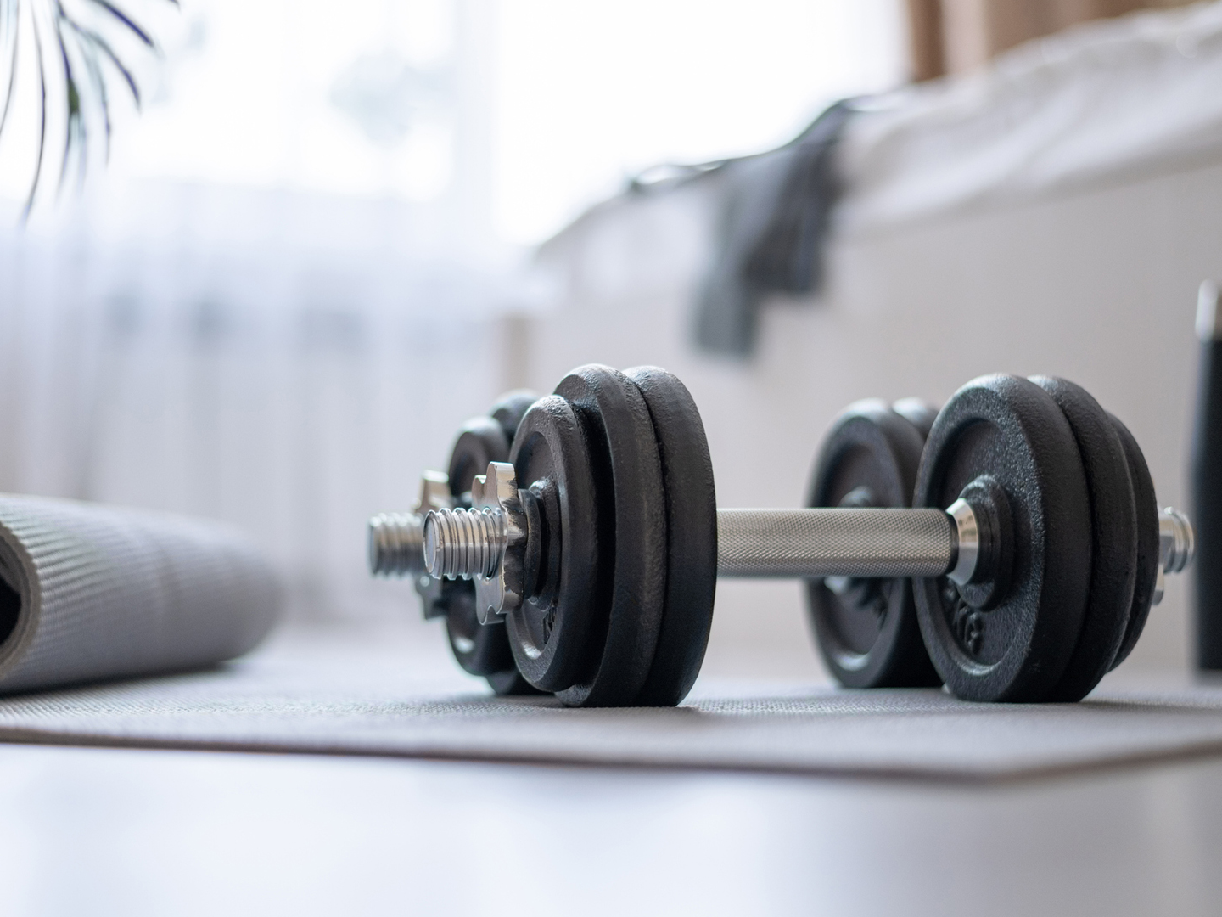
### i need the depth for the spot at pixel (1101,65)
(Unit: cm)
167.7cm

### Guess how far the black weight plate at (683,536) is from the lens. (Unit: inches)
38.5in

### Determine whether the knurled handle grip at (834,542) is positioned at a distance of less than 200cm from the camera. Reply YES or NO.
YES

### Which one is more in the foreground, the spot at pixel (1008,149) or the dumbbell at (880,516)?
the dumbbell at (880,516)

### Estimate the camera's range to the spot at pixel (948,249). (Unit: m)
1.811m

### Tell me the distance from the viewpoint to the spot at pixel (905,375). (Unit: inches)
72.5in

